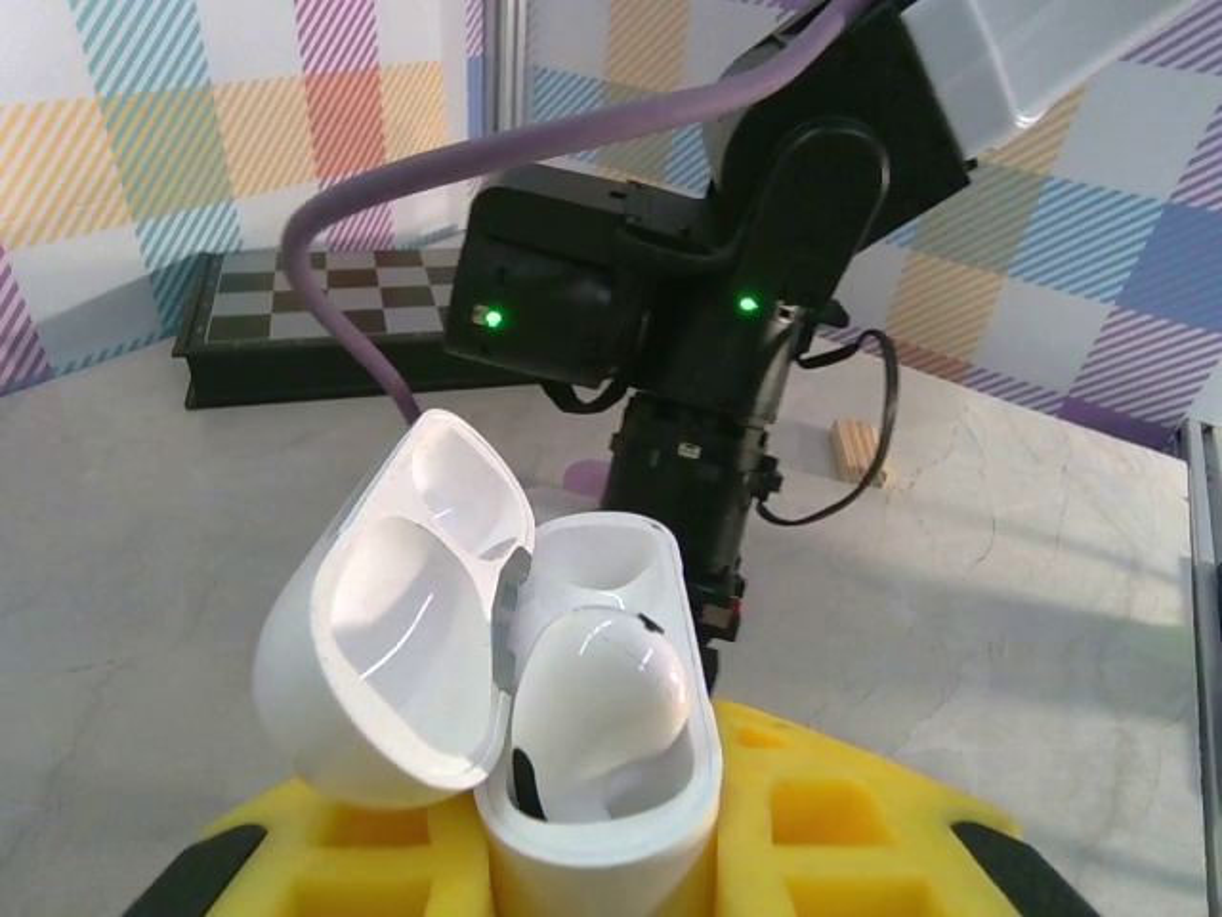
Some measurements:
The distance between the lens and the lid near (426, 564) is 7 centimeters.
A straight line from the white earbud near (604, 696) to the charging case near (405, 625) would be 2 centimeters long.
